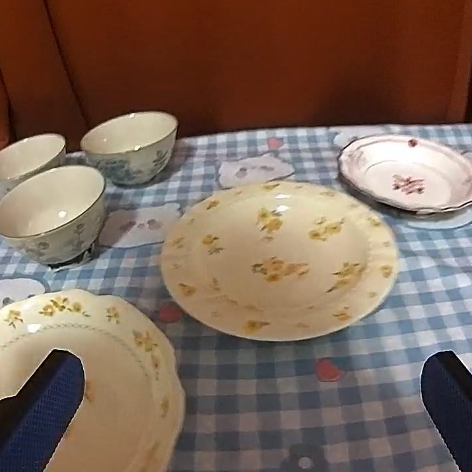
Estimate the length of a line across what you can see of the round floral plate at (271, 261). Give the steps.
Real span ≈ 20.3 cm
Edge pixels: (162, 267), (397, 255)
Span in pixels = √((397 − 162)² + (267 − 255)²) = 235 px
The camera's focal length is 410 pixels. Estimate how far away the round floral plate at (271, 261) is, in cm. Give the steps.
Distance = focal length × real span / span in pixels = 410 × 20.3 / 235 = 35.4 cm
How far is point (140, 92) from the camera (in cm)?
55.7
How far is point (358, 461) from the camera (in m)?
0.234
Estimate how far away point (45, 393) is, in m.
0.087
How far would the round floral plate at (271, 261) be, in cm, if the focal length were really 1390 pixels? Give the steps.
Distance = focal length × real span / span in pixels = 1390 × 20.3 / 235 = 120.1 cm
